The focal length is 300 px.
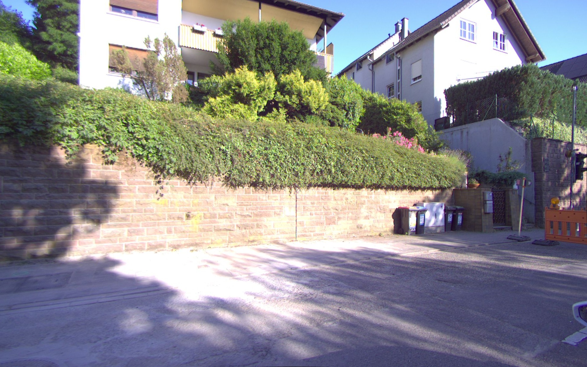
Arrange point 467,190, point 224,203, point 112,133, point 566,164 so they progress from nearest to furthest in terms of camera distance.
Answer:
1. point 112,133
2. point 224,203
3. point 467,190
4. point 566,164

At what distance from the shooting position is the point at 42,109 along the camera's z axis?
226 inches

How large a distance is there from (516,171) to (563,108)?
25.4 feet

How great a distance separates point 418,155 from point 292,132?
521cm

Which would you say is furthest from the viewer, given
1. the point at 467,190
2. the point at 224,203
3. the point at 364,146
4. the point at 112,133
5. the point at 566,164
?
the point at 566,164

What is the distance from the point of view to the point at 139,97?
737 centimetres

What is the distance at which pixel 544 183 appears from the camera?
1353 cm

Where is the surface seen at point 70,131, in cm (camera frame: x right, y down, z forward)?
(-446, -103, 595)

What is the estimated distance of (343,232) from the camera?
376 inches

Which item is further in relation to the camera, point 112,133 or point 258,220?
point 258,220

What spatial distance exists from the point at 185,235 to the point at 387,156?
674 centimetres

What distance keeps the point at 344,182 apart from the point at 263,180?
282 cm

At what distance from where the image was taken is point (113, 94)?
6744mm

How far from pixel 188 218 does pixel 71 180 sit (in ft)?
7.89

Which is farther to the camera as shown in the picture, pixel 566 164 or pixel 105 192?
pixel 566 164

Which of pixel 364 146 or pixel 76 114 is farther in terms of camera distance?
pixel 364 146

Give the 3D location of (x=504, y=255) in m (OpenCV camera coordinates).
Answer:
(4.82, 1.54, 6.94)

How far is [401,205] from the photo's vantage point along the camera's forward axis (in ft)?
34.0

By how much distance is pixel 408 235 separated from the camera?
942 cm

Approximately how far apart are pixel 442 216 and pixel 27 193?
39.5 ft

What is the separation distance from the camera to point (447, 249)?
762 cm

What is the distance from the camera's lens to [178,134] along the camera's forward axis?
7.22 meters

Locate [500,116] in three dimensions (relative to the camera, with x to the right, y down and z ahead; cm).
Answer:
(1062, -341, 1558)
